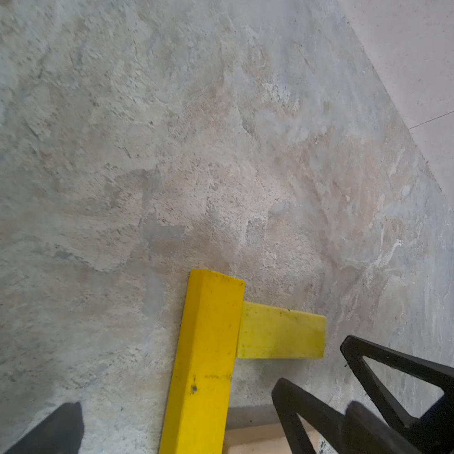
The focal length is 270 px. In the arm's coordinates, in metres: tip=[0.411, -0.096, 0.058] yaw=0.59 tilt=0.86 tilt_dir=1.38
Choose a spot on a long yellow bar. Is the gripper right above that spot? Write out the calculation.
Long yellow bar: pixel (199, 394)
Going straight down, the gripper lands at: (151, 378)
Offset right in the picture ≈ 0.017 m
Offset up in the picture ≈ -0.007 m
Picture right, in the arm's axes = (cos(yaw), sin(yaw)) = (cos(0.59), sin(0.59)) = (0.831, 0.556)
Picture up, in the arm's axes = (-sin(yaw), cos(yaw)) = (-0.556, 0.831)
Move = offset right · picture right + offset up · picture up = 0.017 · (0.831, 0.556) + (-0.007) · (-0.556, 0.831) = (0.018, 0.004) m
New position = tip + move = (0.411, -0.096) + (0.018, 0.004) = (0.429, -0.092) m
Distance to move = √(0.018² + 0.004²) = 0.018 m
Lined up (within 0.02 m)? 0.018 < 0.02, so yes
